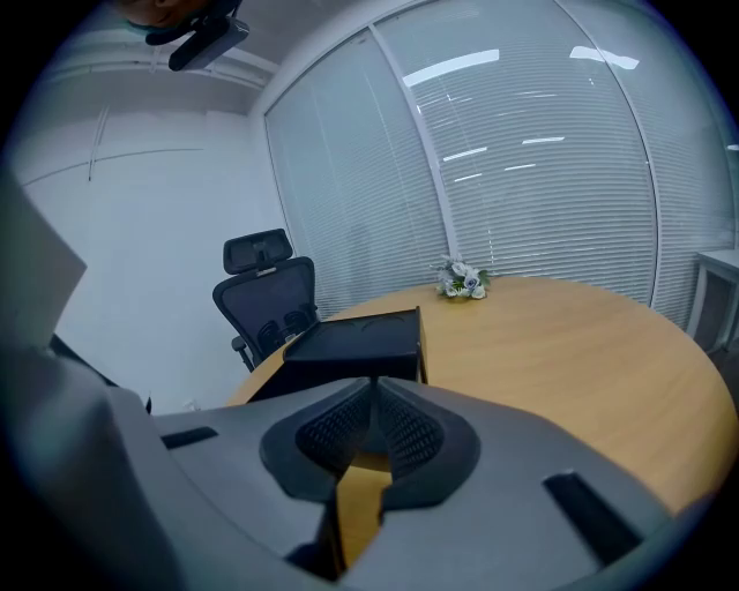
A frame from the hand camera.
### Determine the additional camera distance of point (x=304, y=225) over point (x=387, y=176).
about 356 mm

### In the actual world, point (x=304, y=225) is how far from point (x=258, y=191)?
about 503 mm

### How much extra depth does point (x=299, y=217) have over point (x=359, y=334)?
about 792 mm

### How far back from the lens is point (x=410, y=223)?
about 763 mm

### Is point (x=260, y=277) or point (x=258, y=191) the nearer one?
point (x=260, y=277)

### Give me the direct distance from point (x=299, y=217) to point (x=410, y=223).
about 773 mm

